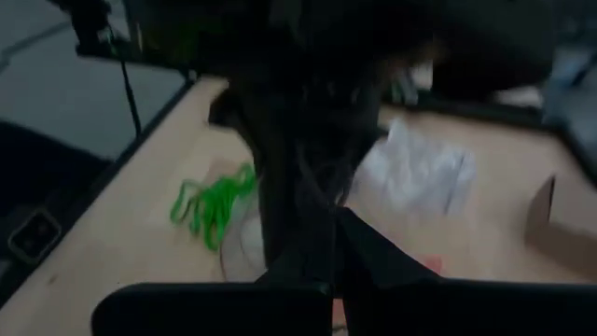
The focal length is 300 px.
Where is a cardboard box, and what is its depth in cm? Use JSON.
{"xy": [561, 232], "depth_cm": 35.9}
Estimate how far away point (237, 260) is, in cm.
33.7
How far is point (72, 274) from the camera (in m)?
0.315
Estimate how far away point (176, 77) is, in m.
0.619
